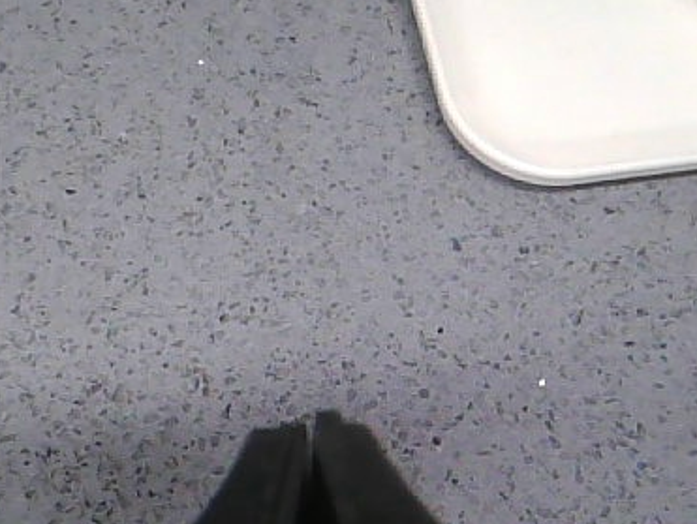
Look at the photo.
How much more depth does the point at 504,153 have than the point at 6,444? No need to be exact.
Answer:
by 4cm
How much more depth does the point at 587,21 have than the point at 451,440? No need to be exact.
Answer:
by 6cm
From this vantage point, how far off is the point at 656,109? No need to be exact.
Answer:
It's about 30cm away.
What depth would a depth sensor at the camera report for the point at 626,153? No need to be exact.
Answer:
Maybe 29cm.
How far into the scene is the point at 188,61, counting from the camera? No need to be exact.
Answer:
Estimated at 29cm.
